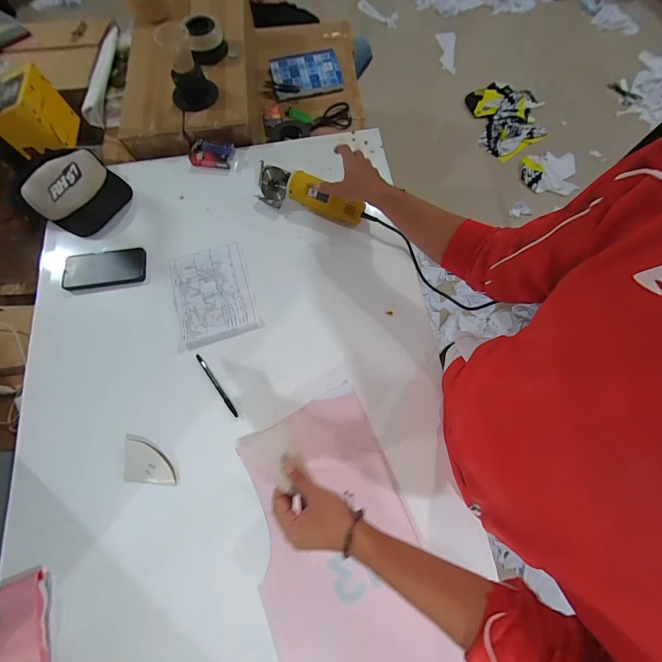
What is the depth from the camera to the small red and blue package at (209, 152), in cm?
72.7
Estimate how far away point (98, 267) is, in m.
0.649
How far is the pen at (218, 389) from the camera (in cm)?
58.0
